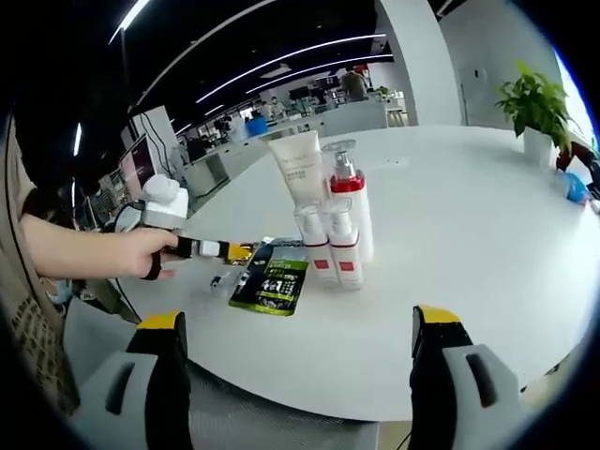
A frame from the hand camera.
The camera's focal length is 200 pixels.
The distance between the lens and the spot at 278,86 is 4.6 m.
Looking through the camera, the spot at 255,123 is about 2.6 m away.
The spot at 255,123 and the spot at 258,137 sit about 0.3 m from each other.
